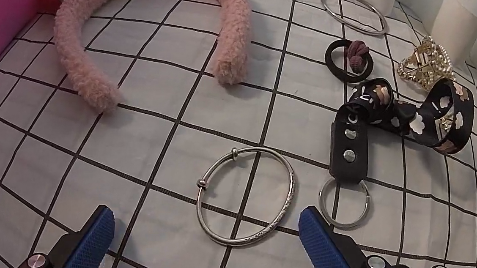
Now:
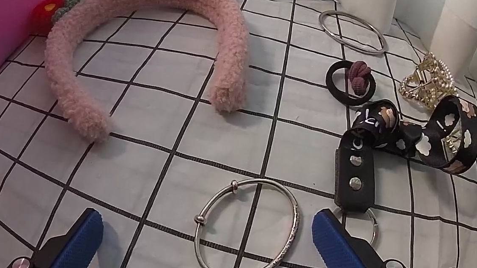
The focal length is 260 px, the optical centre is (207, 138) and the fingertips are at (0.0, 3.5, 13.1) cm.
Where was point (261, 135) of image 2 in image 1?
[261, 107]
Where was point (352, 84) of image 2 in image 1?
[350, 62]
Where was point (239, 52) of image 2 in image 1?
[241, 28]
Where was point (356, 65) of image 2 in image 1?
[354, 44]
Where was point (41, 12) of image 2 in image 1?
out of view
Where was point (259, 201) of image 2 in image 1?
[257, 168]
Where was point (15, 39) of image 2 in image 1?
[22, 18]
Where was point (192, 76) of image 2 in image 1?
[196, 50]
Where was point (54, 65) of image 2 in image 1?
[64, 41]
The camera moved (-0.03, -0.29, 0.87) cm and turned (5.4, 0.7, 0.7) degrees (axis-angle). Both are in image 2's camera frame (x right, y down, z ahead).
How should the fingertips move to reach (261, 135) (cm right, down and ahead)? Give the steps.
Match in image 1: (261, 107)
Lens distortion: small
Without the rotation = (261, 107) rotated by (-5.4, -0.7, -0.7) degrees = (257, 131)
Shift in x = 257 − 261 = -4 px, too small to triangulate
Depth ≈ 14.0 cm
Right of the camera = (x − centre x) × depth / focal length = (261 − 207) × 14.0 / 260 = 2.9 cm
Down from the camera = (y − centre y) × depth / focal length = (135 − 138) × 14.0 / 260 = -0.2 cm
Offset = (right, down, depth) − fingertips = (2.9, -0.2, 14.0) − (0.0, 3.5, 13.1) = (2.9, -3.7, 0.9) cm
Between the fingers? no
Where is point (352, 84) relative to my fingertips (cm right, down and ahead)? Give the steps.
Match in image 1: (350, 62)
Lens distortion: too large to triangulate
Depth ≈ 14.8 cm
Right of the camera ≈ 9.5 cm
Down from the camera ≈ -3.5 cm
Offset = (right, down, depth) − fingertips = (9.5, -3.5, 14.8) − (0.0, 3.5, 13.1) = (9.5, -7.0, 1.7) cm
Between the fingers? no
